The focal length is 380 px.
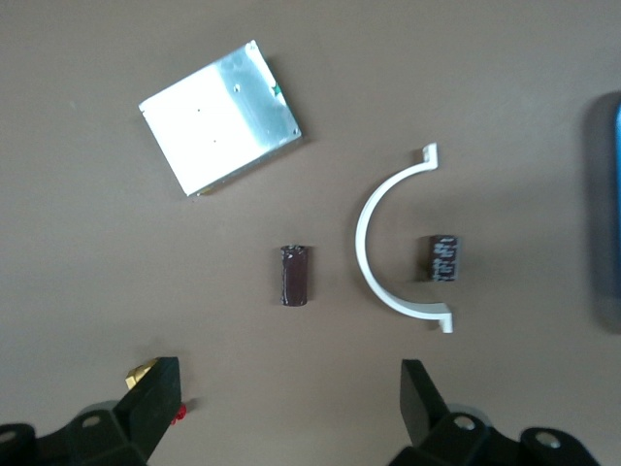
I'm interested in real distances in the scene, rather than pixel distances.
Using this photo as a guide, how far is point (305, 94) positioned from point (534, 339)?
0.374m

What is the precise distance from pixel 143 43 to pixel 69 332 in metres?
0.335

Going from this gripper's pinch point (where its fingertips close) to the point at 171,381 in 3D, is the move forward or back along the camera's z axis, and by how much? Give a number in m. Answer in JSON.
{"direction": "back", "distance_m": 0.020}

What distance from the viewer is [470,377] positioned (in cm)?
43.3

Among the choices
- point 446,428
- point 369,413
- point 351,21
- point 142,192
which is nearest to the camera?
point 446,428

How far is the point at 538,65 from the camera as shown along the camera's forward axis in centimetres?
38.8

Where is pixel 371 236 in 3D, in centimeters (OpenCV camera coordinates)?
(6.3, -0.1, 41.4)

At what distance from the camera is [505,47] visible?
0.387m

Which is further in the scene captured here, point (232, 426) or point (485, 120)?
point (232, 426)

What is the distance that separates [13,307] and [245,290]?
0.273 metres

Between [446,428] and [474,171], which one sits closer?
[446,428]

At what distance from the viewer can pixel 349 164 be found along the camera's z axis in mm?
405

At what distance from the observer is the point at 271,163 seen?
40.7 cm

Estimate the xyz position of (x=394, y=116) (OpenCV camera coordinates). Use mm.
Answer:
(86, -127, 398)

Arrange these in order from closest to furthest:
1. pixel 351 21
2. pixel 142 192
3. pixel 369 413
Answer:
pixel 351 21 < pixel 142 192 < pixel 369 413

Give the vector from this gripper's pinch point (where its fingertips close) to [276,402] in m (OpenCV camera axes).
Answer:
(-0.034, 0.132, 0.277)

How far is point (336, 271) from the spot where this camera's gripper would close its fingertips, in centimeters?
26.0

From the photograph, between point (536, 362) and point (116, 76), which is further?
point (536, 362)

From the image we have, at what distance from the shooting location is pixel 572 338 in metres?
0.424

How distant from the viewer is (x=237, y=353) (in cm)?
43.5

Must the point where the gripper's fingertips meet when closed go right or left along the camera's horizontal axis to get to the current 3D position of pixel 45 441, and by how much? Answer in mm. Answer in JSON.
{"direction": "left", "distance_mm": 64}

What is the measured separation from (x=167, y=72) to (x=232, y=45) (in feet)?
0.246

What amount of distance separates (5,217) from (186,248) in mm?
207

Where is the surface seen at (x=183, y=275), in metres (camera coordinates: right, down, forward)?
(-0.146, 0.043, 0.424)

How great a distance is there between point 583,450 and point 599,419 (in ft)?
1.521

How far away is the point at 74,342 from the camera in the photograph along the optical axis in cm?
43.6

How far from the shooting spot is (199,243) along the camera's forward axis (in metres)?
0.419
